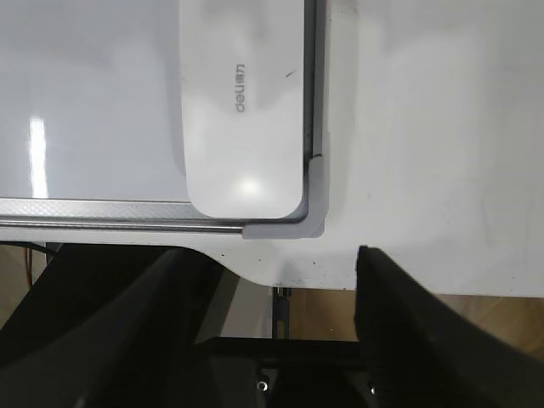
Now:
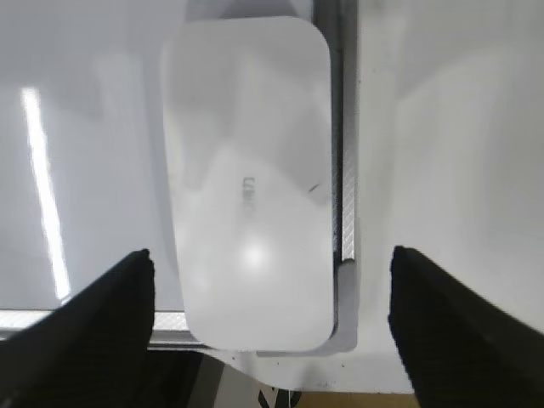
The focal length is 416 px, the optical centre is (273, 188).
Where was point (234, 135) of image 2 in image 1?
[231, 33]
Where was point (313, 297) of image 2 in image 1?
[287, 166]
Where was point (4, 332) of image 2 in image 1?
[30, 220]
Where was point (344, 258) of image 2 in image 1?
[315, 154]
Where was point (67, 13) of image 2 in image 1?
out of view
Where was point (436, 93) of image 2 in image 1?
[388, 29]
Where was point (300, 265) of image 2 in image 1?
[278, 139]
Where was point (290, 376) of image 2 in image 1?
[270, 274]
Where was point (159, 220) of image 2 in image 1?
[168, 124]
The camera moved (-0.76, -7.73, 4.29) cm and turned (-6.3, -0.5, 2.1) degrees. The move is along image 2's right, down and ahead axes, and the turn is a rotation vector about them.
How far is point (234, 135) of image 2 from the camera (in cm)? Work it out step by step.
Match in image 1: (231, 33)
Lens distortion: small
Corrected for the turn = (231, 33) rotated by (6.3, 0.5, -2.1) degrees = (226, -20)
Shift in y = -20 - 135 = -155 px
Pixels from centre = -20 - 188 = -208 px
Depth = (focal length × move down - pixels from centre × move ahead) / shift = (416 × (-7.73) - (-208) × 4.29) / (-155) = (-3215.68 - (-892.32)) / (-155) = -2323.36 / (-155) = 15.0 cm
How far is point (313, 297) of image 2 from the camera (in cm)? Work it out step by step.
Match in image 1: (287, 166)
Lens distortion: small
Corrected for the turn = (287, 166) rotated by (6.3, 0.5, -2.1) degrees = (289, 119)
Shift in y = 119 - 297 = -178 px
Pixels from centre = 119 - 188 = -69 px
Depth = (focal length × move down - pixels from centre × move ahead) / shift = (416 × (-7.73) - (-69) × 4.29) / (-178) = (-3215.68 - (-296.01)) / (-178) = -2919.67 / (-178) = 16.4 cm
